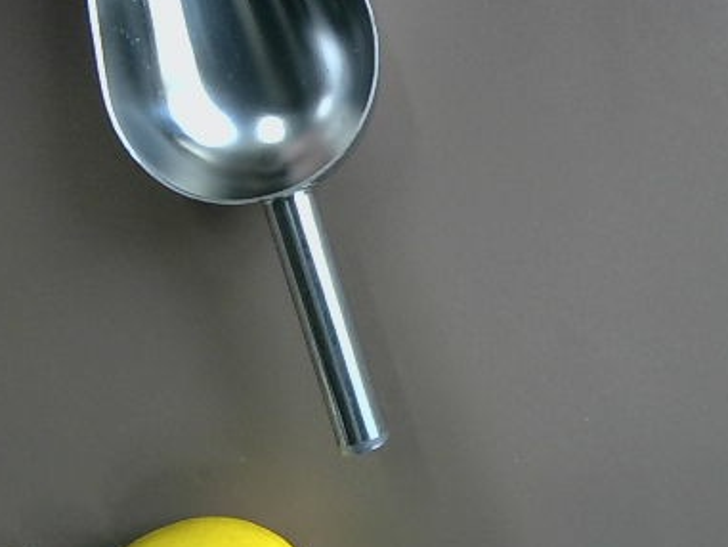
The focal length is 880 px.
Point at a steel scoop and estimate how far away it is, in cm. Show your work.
Position in the image: (234, 37)
Edge pixels: (126, 145), (365, 116)
Size in pixels = √((365 - 126)² + (145 - 116)²) = 241 px
Actual size ≈ 8.4 cm
Distance from the camera = focal length × actual size / size in pixels = 880 × 8.4 / 241 = 30.7 cm
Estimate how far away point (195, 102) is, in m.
0.32
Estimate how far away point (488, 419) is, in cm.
37.1
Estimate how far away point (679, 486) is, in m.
0.37
